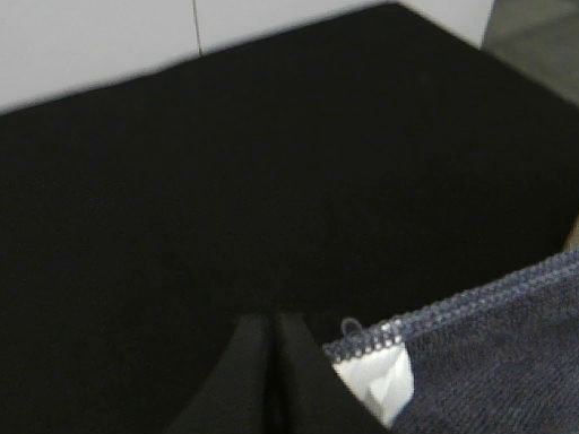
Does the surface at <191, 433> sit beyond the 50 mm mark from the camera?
yes
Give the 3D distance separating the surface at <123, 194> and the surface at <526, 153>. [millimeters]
It's about 436 mm.
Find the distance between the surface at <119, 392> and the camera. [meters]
Its depth is about 0.428 m.
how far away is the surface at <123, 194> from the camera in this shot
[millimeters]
The depth is 581 mm.
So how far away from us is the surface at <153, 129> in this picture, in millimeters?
661 mm or so.
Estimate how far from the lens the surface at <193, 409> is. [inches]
Around 3.2 in.
